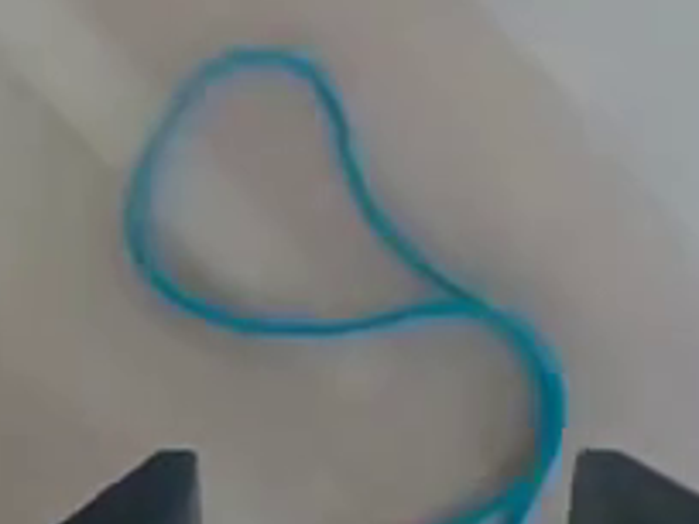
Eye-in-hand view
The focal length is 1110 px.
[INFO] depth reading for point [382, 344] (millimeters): 182
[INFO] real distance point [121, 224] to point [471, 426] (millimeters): 66
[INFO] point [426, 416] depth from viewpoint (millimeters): 183
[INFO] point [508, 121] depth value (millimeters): 182
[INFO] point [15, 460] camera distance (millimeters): 175
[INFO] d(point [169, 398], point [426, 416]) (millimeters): 42
